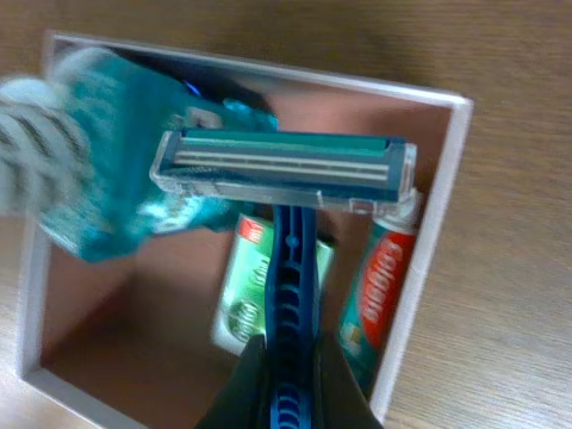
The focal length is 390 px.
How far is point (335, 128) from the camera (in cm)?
23.2
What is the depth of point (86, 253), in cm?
14.2
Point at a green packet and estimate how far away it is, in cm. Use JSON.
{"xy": [238, 319], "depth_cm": 24.0}
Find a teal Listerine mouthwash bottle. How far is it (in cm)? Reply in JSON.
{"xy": [39, 148], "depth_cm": 10.4}
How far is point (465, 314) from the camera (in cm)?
21.9
